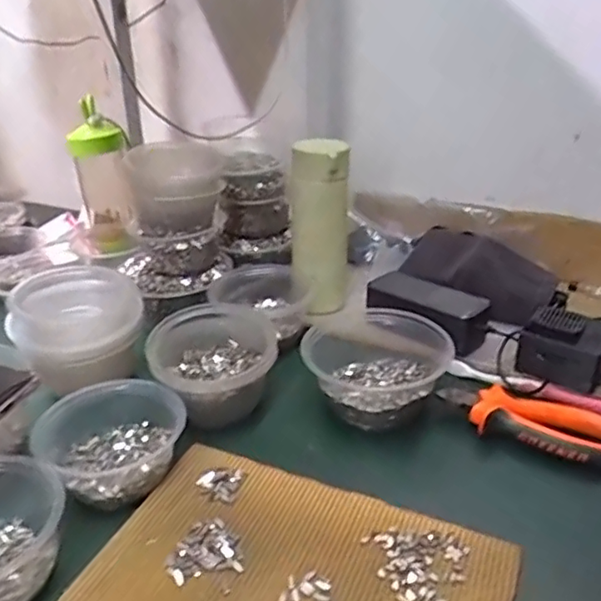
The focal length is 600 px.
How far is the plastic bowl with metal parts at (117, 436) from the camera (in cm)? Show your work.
Opposite edges: (31, 431), (183, 431)
Physical span ≈ 12.5 cm
Span in the image = 183 - 31 = 152 px
Depth = focal length · physical span / span in the image = 600 · 12.5 / 152 = 49.3 cm
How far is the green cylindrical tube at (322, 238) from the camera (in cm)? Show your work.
Opposite edges: (320, 139), (316, 315)
Physical span ≈ 20.3 cm
Span in the image = √((320 - 316)² + (315 - 139)²) = 176 px
Depth = focal length · physical span / span in the image = 600 · 20.3 / 176 = 69.2 cm
